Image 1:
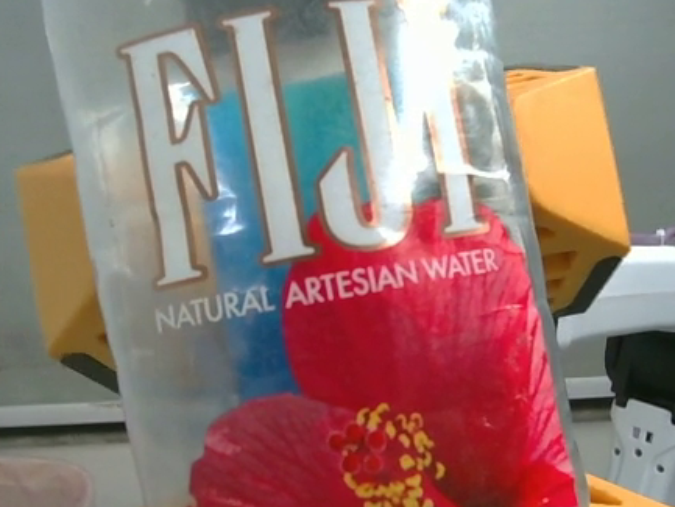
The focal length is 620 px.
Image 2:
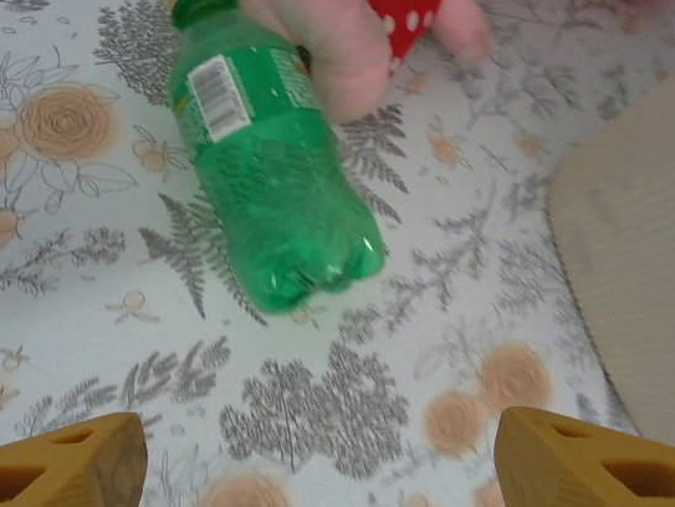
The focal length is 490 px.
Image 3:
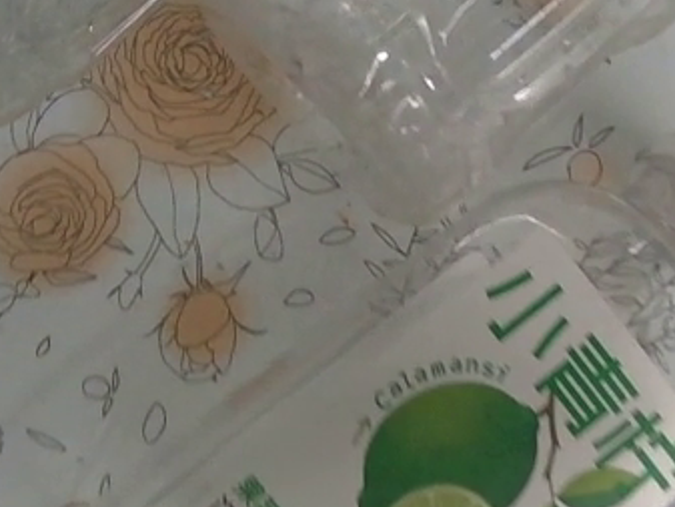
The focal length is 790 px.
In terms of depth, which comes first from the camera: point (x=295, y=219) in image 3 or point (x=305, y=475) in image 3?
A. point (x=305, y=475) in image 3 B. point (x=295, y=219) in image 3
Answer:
A
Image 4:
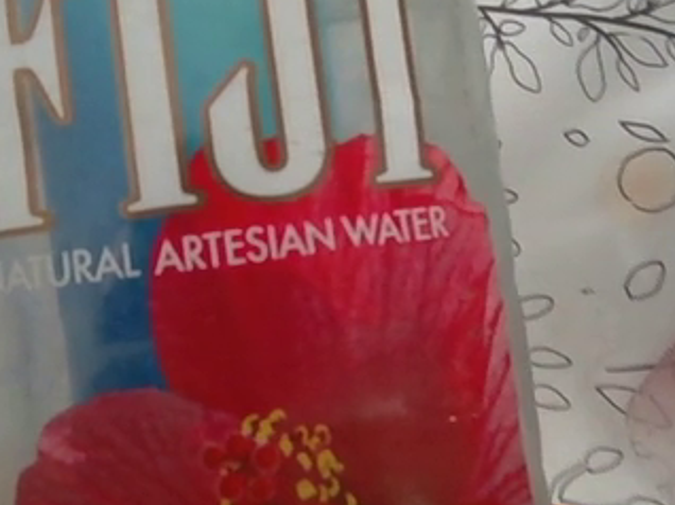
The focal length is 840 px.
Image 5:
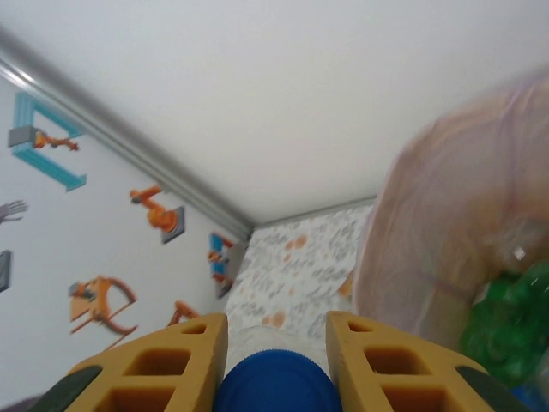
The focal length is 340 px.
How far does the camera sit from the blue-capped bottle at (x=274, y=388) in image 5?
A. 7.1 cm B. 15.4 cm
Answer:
A
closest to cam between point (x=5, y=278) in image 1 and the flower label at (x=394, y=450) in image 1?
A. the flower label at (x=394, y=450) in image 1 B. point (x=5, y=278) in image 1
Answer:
A
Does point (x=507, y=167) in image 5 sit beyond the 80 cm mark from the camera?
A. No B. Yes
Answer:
A
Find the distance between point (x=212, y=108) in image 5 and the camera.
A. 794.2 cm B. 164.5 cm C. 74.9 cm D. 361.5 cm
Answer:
C
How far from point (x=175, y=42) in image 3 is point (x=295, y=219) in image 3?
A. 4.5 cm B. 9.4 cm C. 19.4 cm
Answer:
A
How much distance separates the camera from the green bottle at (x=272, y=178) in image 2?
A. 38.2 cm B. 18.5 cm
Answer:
B
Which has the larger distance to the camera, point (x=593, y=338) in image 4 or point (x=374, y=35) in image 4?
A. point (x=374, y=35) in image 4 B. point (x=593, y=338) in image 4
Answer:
B
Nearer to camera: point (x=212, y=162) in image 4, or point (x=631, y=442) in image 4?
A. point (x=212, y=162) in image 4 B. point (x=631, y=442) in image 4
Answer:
A
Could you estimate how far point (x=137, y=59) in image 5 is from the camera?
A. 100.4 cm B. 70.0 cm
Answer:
B
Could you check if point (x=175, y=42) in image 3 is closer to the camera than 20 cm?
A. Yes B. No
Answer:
A
